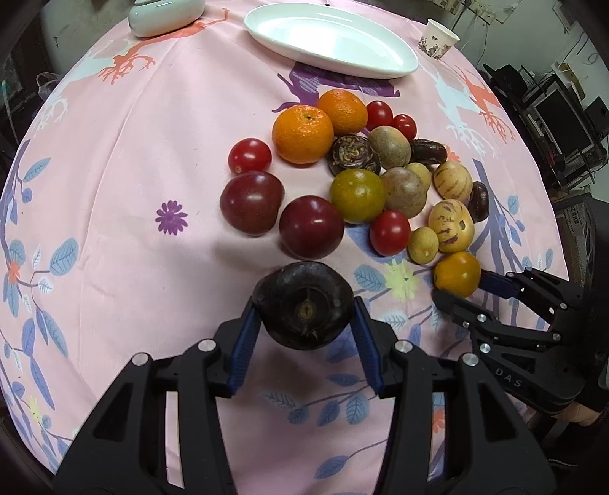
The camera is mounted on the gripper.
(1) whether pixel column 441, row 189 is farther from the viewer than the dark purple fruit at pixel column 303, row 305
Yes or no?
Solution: Yes
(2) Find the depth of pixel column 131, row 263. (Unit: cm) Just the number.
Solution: 12.9
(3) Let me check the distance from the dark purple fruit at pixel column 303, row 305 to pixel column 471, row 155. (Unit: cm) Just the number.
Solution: 29.4
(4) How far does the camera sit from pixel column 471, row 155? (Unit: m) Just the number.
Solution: 0.236
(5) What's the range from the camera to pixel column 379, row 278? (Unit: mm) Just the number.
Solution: 163
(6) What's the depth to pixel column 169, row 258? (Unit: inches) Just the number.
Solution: 5.4
